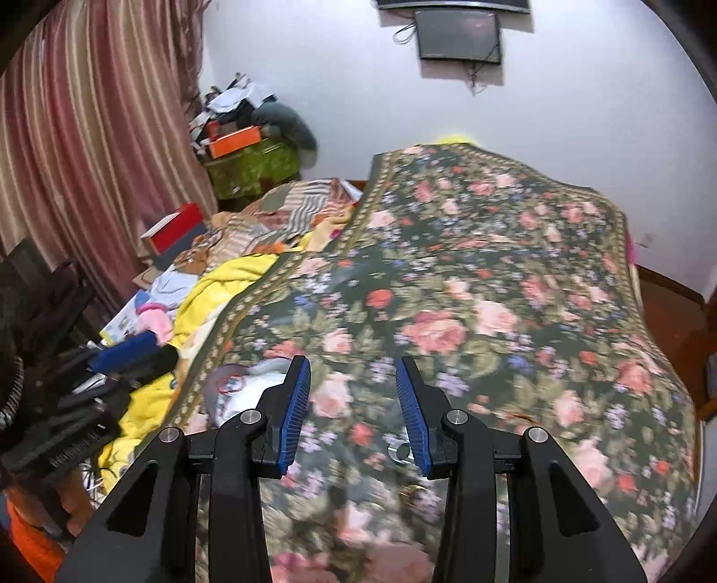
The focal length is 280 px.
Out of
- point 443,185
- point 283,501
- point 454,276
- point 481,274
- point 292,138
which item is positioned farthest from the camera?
point 292,138

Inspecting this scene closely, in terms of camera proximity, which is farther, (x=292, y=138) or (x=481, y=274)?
(x=292, y=138)

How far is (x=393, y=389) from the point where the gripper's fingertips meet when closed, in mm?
145

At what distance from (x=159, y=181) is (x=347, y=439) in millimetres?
1816

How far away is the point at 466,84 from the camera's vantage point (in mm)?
953

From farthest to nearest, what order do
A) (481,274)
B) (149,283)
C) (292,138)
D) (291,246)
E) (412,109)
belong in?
(292,138) → (412,109) → (149,283) → (291,246) → (481,274)

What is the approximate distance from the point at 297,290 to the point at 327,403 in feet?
0.531

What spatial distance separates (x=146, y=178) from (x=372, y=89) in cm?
141.4

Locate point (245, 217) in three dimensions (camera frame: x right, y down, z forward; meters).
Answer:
(-0.372, -0.285, 0.920)

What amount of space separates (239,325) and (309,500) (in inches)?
8.95

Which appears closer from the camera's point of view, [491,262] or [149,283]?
[491,262]

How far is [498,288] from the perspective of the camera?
31.7 cm

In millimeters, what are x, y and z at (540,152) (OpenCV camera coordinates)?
(963, -726, 1004)

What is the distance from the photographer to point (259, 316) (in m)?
0.337

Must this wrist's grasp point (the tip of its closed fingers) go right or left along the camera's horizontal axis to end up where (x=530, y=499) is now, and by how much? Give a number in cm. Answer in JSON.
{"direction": "right", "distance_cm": 4.4}

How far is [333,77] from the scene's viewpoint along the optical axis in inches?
47.03

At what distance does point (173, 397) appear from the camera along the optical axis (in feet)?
1.166

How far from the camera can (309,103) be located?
1.366 m

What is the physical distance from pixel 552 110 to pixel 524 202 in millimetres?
893

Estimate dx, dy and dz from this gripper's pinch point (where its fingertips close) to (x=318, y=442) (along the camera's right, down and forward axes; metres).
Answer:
(-0.029, 0.094, 0.093)

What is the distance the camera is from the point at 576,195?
525mm

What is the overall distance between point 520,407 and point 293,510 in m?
0.220

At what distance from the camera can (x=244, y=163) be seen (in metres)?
1.327

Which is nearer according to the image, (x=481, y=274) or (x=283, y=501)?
(x=283, y=501)

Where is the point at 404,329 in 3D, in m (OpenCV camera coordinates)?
(0.057, 0.034, 0.281)

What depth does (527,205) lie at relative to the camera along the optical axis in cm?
53.7

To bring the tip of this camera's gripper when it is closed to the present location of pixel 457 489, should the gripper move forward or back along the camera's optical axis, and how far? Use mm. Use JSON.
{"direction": "back", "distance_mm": 80}
